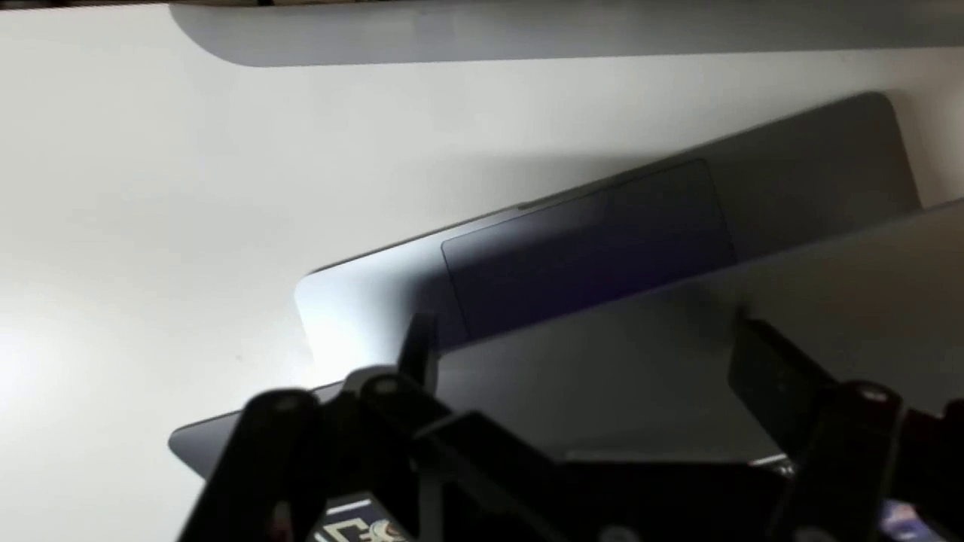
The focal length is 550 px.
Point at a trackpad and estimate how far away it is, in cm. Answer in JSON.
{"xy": [594, 248], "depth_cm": 28.0}
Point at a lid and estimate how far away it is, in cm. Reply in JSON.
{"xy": [602, 391], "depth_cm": 17.6}
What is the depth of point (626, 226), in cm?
27.7
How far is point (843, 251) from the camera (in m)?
0.157
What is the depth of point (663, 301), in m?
0.166
